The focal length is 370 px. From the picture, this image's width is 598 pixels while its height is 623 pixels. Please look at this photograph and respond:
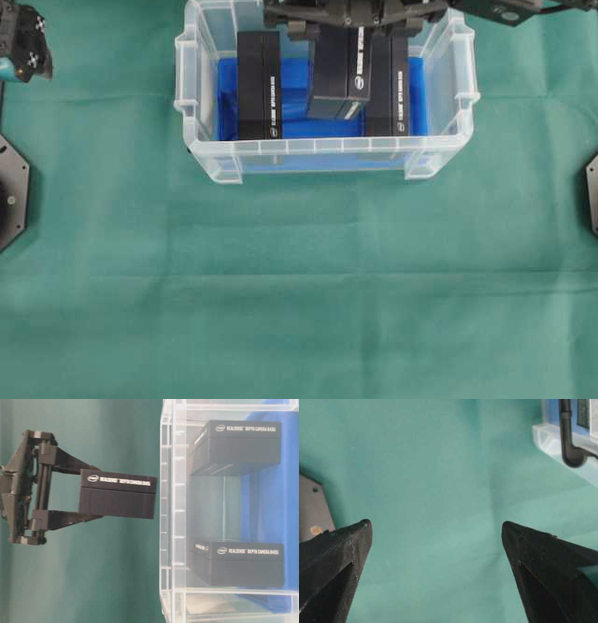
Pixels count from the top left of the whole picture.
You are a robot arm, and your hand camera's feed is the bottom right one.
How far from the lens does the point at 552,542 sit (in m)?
0.128

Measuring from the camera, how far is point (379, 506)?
1.359ft

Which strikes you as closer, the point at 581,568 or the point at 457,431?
the point at 581,568

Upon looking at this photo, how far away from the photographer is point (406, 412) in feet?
1.245

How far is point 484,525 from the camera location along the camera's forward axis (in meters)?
0.453

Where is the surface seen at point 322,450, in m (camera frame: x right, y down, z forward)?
(-0.130, -0.063, 0.377)

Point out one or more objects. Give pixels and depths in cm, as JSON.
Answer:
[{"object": "case", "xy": [579, 440], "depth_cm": 32.5}]

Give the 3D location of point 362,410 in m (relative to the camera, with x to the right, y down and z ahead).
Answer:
(-0.087, -0.102, 0.369)

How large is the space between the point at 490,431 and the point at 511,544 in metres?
0.271

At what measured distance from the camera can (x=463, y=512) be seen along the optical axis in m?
0.440

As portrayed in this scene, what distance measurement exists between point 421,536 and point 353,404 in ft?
0.550

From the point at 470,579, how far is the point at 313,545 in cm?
37.6

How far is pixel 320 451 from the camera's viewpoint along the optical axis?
1.235 feet

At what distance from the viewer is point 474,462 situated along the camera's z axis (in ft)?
1.369

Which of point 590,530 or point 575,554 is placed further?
point 590,530

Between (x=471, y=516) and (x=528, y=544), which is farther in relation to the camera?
(x=471, y=516)

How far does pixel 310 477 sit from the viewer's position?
0.378m

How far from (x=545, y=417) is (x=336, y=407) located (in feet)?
0.733
